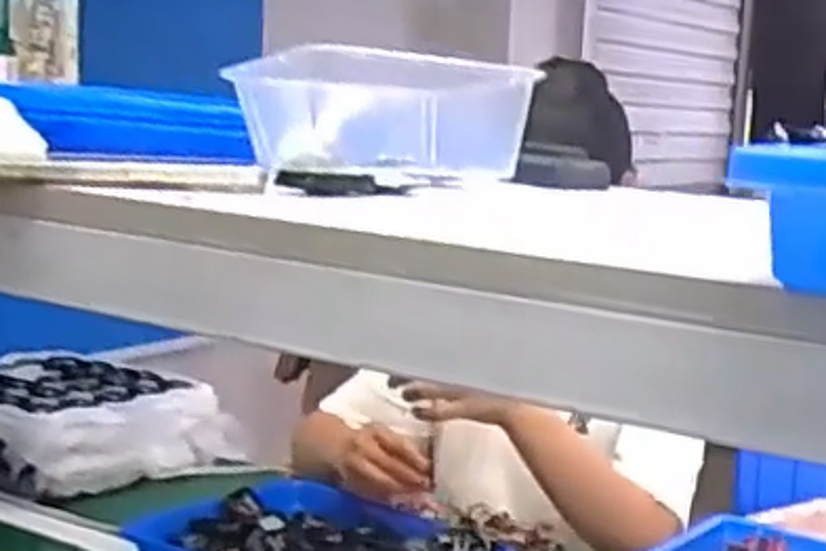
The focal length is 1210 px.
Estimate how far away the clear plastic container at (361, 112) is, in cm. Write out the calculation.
Edge pixels: (221, 75), (535, 84)
Actual span ~ 18.3 cm
Apparent span = sqrt((535 - 221)**2 + (84 - 75)**2) = 314 px
Depth = focal length * actual span / apparent span = 1210 * 18.3 / 314 = 70.5 cm
